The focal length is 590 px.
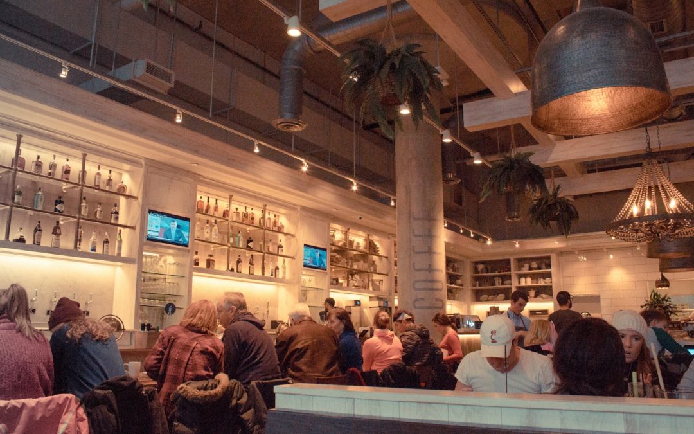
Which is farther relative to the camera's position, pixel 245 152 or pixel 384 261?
pixel 384 261

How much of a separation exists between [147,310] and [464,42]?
16.3 feet

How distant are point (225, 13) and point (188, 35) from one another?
0.64 meters

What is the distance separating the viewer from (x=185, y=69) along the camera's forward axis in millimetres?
8016

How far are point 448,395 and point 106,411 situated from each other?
2.12 meters

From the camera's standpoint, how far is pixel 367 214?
33.7 feet

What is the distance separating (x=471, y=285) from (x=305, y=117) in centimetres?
771

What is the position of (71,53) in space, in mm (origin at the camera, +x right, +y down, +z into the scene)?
(-3313, -1967, 7023)

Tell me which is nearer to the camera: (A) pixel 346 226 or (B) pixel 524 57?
(B) pixel 524 57

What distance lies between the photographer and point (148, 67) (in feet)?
20.8

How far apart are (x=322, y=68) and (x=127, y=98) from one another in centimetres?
403

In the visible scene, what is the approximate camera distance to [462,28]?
16.0 feet

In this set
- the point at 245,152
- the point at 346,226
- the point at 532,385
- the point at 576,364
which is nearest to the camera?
the point at 576,364

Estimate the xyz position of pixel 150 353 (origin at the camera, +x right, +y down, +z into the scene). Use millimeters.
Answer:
(-1228, 856, 3658)

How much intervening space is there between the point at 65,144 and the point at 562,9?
665 centimetres

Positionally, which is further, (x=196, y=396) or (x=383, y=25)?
(x=383, y=25)

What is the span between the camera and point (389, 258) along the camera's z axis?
466 inches

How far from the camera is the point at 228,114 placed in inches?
346

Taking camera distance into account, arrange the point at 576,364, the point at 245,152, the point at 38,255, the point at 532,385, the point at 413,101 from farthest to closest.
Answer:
the point at 245,152 > the point at 38,255 > the point at 413,101 > the point at 532,385 > the point at 576,364

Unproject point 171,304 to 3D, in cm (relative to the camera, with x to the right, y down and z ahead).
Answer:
(-221, 110, 738)

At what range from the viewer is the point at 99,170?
7.00 m

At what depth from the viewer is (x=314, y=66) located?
10.1 meters

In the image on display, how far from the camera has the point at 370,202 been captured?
1030 cm
